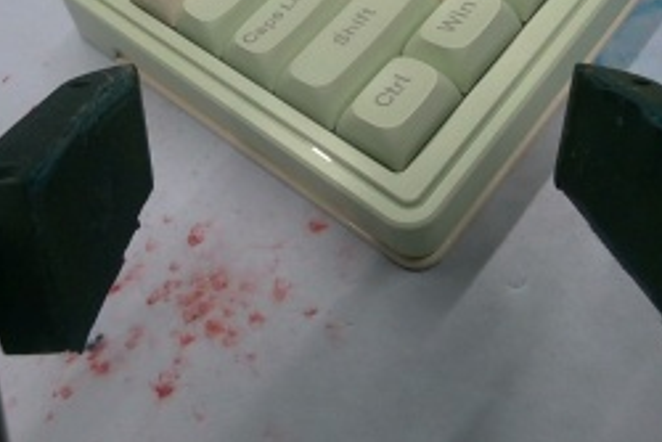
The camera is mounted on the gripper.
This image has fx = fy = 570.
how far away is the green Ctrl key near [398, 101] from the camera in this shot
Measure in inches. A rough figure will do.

5 in

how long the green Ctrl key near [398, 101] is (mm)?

23 mm

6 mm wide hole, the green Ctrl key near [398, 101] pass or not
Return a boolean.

false

